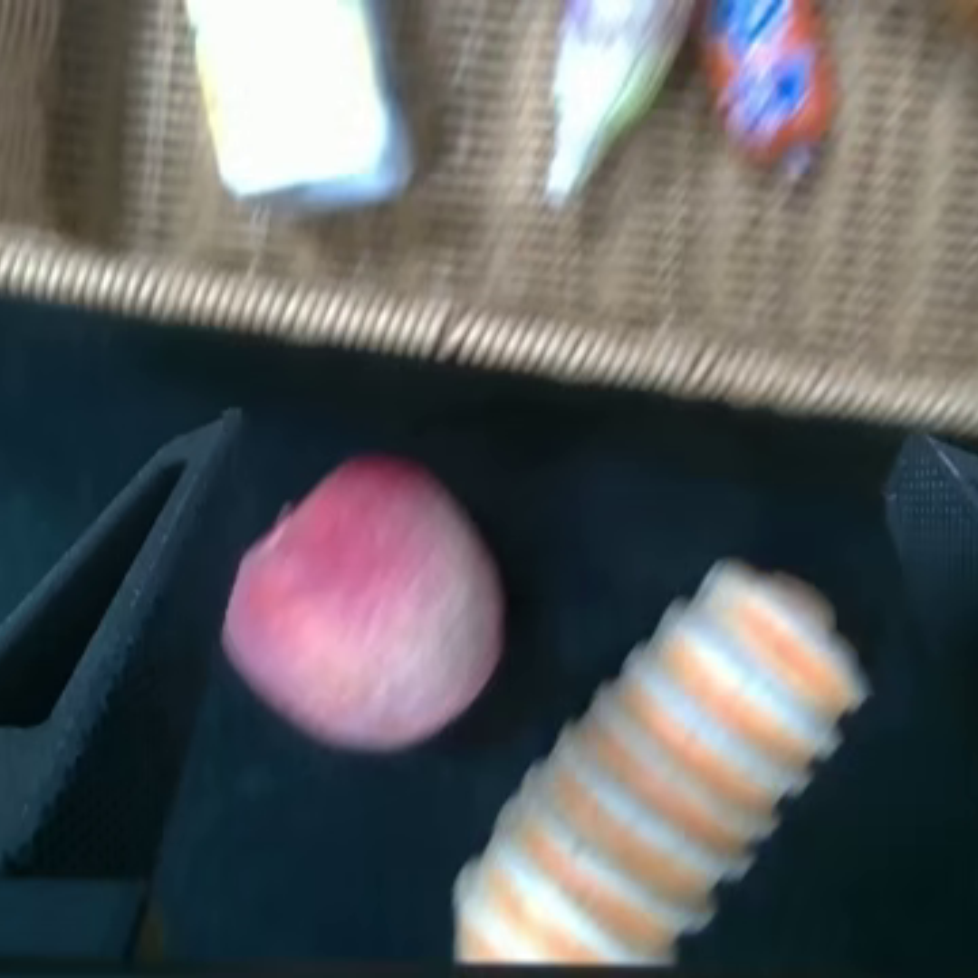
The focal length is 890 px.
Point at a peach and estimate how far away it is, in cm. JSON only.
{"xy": [362, 628], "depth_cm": 20.3}
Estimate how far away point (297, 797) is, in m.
0.272
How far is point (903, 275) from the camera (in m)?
0.243
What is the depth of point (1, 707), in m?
0.079
